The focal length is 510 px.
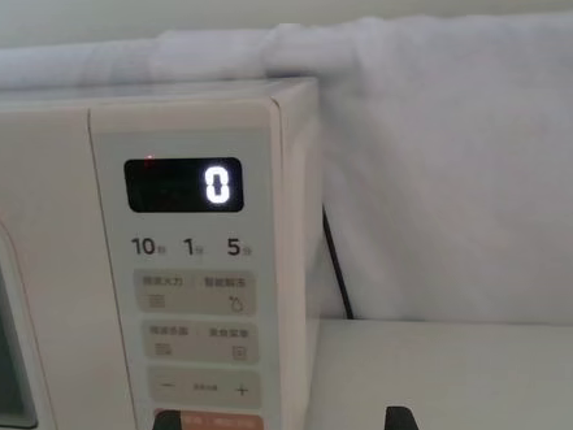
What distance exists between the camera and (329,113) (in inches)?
19.26

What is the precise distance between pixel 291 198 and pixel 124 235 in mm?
80

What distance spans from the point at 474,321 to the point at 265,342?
36.3 cm

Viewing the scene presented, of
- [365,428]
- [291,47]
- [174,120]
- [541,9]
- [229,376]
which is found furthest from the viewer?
[541,9]

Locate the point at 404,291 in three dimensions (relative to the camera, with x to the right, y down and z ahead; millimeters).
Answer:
(122, 80, 535)

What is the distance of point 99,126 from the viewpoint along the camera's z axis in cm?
21.7

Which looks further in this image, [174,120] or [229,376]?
[229,376]

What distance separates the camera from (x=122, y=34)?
0.565 metres

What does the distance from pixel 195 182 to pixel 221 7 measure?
388mm

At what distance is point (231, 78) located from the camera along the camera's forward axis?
481 mm

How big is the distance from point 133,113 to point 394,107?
1.034 ft

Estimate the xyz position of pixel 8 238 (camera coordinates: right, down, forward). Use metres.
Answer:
(-0.135, 0.011, 0.239)

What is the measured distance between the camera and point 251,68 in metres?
0.477

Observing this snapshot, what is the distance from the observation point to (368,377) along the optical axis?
0.447 m

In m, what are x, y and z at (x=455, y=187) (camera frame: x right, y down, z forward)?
(0.158, -0.025, 0.494)

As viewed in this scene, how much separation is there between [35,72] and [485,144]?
43.4cm

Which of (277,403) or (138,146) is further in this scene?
(277,403)

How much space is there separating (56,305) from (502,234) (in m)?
0.412

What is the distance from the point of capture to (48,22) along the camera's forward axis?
1.875ft

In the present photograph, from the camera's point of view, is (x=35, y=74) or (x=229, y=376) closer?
(x=229, y=376)

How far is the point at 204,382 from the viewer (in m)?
0.248

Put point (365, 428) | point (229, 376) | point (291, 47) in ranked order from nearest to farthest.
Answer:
point (229, 376), point (365, 428), point (291, 47)

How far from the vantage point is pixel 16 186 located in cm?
23.1
